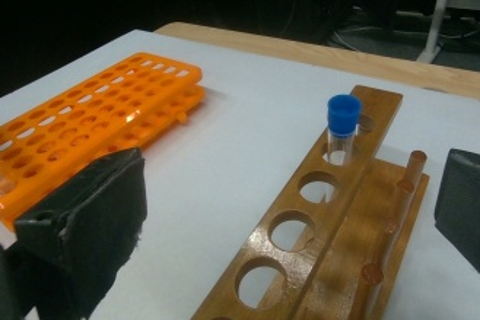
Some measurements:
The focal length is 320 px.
### If a hook dragged the blue-capped test tube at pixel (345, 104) horizontally until it lined up with the picture's centre, would it move right or left?
Left

### To set a sponge in the same half of the image as the blue-capped test tube, should the robot put it in the right or left half?
Right

